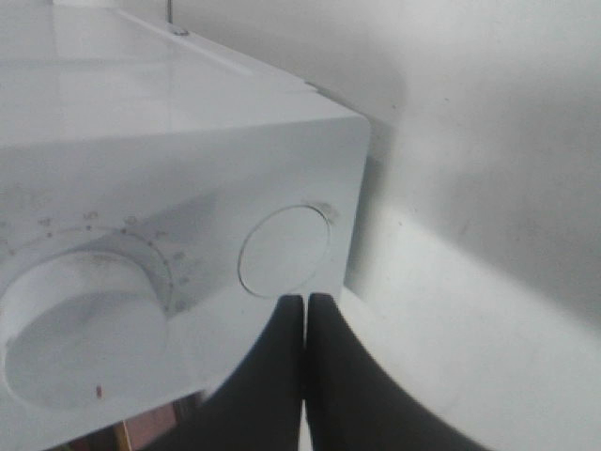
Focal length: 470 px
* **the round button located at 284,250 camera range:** 6.1 inches
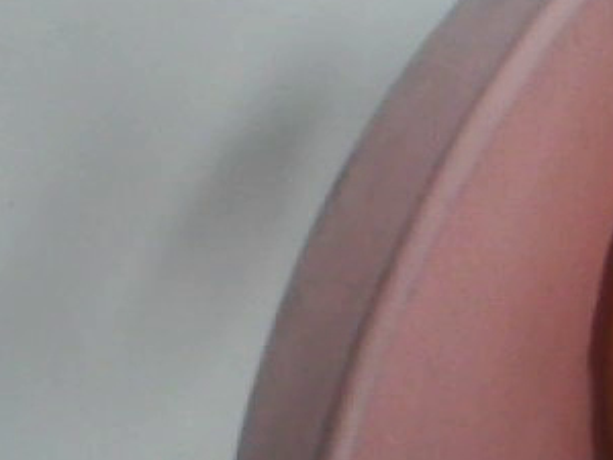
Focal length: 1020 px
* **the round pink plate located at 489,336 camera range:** 5.6 inches
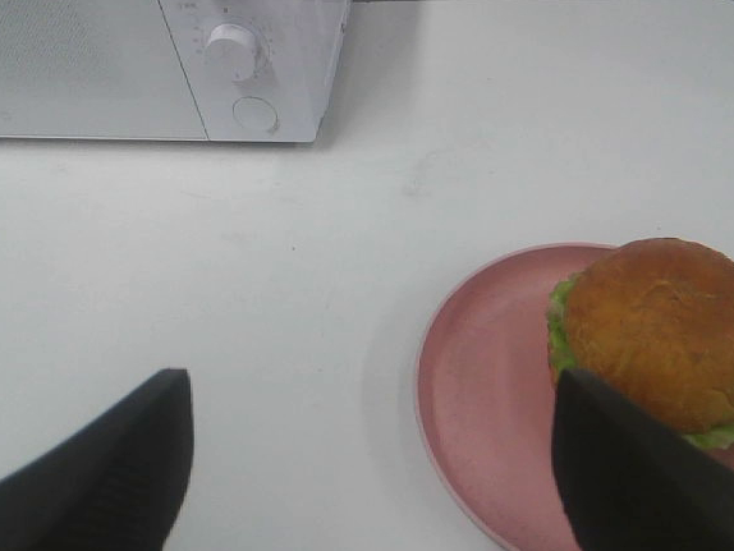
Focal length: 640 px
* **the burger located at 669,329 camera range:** 11.3 inches
